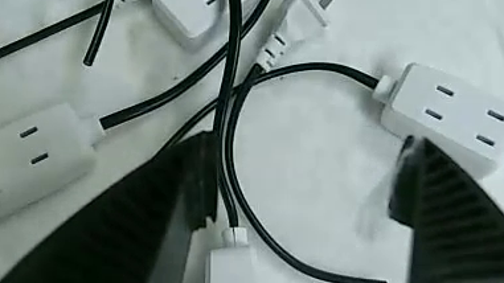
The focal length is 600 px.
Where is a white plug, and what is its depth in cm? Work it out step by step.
Location: (31, 158)
Edges: (8, 125), (30, 203)
Span in the image = √((30 - 8)² + (203 - 125)²) = 81 px
True span ≈ 3.1 cm
Distance = focal length × true span / span in the image = 600 × 3.1 / 81 = 23.0 cm
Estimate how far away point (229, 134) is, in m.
0.245
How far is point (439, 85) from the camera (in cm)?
24.1
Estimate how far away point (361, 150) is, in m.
0.248
